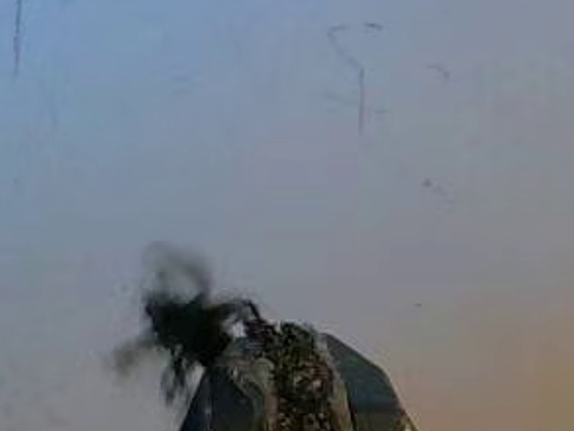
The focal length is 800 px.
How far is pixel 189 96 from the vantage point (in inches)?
10.32

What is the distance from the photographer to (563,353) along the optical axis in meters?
0.290

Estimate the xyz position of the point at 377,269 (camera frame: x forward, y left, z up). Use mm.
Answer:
(279, -31, -19)

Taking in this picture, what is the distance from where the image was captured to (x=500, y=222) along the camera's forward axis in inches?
10.88

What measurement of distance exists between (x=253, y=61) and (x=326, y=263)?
0.073m

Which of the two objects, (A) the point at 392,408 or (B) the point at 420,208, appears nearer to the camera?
(A) the point at 392,408

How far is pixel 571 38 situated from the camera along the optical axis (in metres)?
0.260

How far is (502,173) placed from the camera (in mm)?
272

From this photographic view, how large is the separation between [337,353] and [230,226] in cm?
17.6

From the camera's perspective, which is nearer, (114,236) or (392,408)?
(392,408)

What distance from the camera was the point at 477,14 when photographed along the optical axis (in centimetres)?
25.8

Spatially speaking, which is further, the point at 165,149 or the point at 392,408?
the point at 165,149

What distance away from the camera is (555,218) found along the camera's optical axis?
0.276 metres

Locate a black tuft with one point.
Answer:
(185, 324)

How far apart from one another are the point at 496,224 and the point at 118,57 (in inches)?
5.42

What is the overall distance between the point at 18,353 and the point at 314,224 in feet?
0.390

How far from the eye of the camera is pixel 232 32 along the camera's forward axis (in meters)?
0.257

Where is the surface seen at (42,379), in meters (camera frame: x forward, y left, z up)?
(0.286, 0.092, -0.061)
